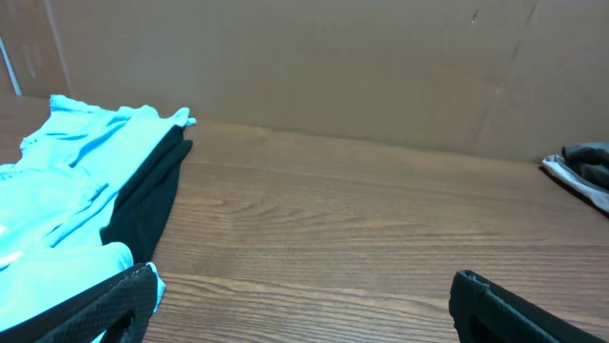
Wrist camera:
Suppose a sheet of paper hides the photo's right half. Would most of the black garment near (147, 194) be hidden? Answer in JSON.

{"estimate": "no"}

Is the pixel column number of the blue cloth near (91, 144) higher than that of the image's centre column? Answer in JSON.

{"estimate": "no"}

